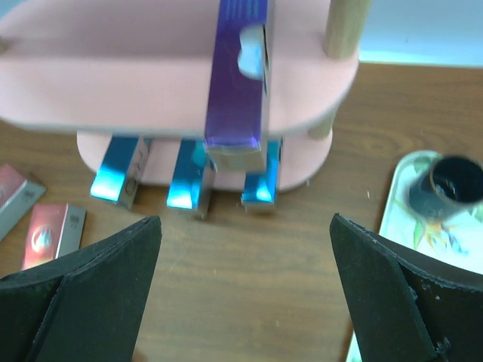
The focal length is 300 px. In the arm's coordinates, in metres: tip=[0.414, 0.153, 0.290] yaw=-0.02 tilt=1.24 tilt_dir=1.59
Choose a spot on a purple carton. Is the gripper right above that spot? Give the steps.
Purple carton: at (237, 113)
Where the gripper would land: (269, 270)
Gap right in the picture ≈ -0.010 m
Gap up in the picture ≈ 0.083 m
Picture right, in the arm's axes = (cos(yaw), sin(yaw)) = (cos(-0.02), sin(-0.02)) = (1.000, -0.020)
Picture up, in the arm's axes = (-sin(yaw), cos(yaw)) = (0.020, 1.000)
Move = gap right · picture right + gap up · picture up = -0.010 · (1.000, -0.020) + 0.083 · (0.020, 1.000) = (-0.008, 0.083) m
New position = tip + move = (0.414, 0.153) + (-0.008, 0.083) = (0.406, 0.236) m
Length of the move = √((-0.008)² + 0.083²) = 0.083 m
Lined up (within 0.02 m)? 0.083 ≥ 0.02, so no
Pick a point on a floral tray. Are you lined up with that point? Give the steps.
Floral tray: at (451, 240)
Where the gripper would land: (269, 270)
Gap right in the picture ≈ 0.238 m
Gap up in the picture ≈ 0.034 m
Picture right, in the arm's axes = (cos(yaw), sin(yaw)) = (cos(-0.02), sin(-0.02)) = (1.000, -0.020)
Picture up, in the arm's axes = (-sin(yaw), cos(yaw)) = (0.020, 1.000)
Move = gap right · picture right + gap up · picture up = 0.238 · (1.000, -0.020) + 0.034 · (0.020, 1.000) = (0.239, 0.029) m
New position = tip + move = (0.414, 0.153) + (0.239, 0.029) = (0.653, 0.182) m
Length of the move = √(0.239² + 0.029²) = 0.241 m
Lined up (within 0.02 m)? 0.241 ≥ 0.02, so no
